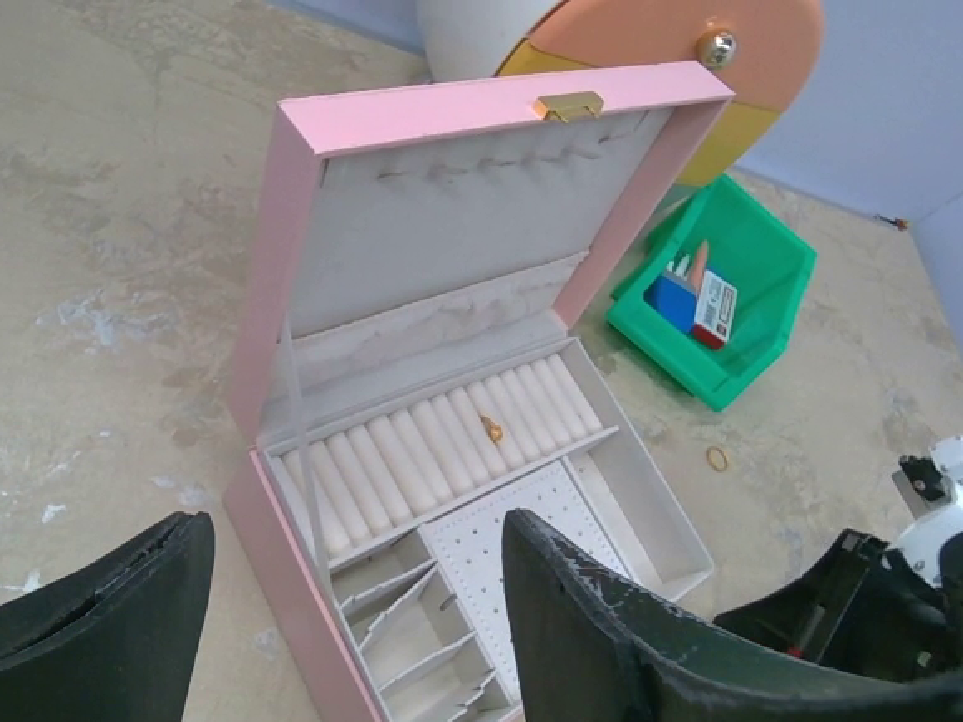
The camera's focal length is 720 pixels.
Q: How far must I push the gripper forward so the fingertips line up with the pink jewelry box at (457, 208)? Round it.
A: 19 cm
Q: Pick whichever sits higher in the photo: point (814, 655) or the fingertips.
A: the fingertips
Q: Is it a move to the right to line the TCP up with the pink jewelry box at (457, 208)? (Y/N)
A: Y
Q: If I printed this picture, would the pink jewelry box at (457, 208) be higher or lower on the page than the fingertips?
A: higher
